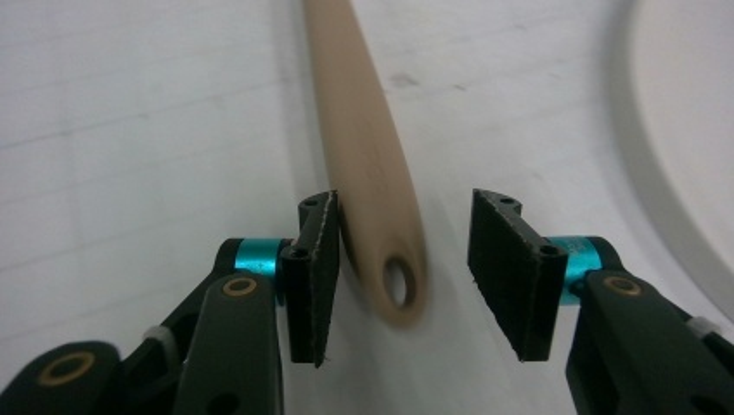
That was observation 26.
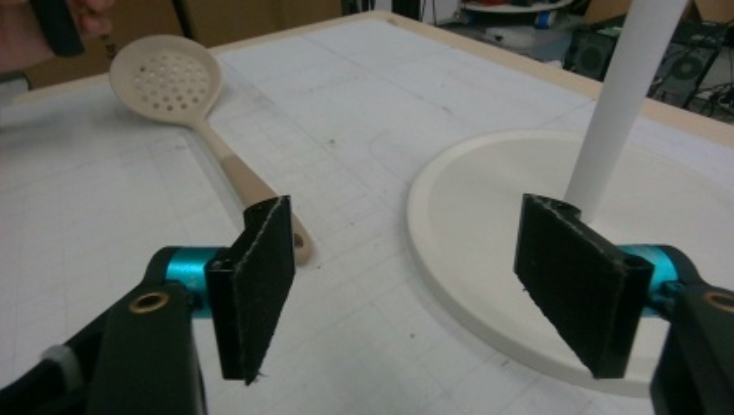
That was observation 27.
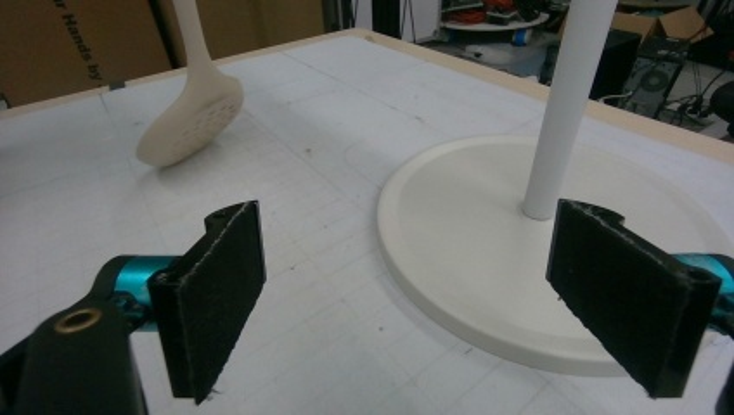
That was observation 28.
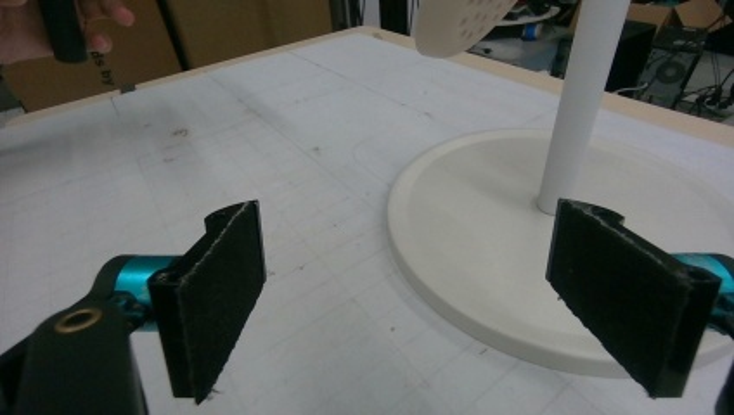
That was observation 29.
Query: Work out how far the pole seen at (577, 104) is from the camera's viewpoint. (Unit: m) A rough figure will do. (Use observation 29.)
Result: Approx. 0.19 meters
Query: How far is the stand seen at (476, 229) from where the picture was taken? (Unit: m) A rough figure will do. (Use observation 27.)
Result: Approx. 0.23 meters
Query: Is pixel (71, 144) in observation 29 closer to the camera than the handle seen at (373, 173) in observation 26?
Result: No
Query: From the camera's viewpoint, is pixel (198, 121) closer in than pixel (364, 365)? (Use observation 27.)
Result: No
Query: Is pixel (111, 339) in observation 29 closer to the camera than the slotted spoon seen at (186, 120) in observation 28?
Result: Yes
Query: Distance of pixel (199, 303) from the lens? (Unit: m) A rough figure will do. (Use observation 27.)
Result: Approx. 0.07 meters
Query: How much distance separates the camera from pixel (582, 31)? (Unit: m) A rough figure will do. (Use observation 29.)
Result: Approx. 0.17 meters
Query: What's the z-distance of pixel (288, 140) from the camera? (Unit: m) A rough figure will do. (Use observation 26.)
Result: Approx. 0.13 meters
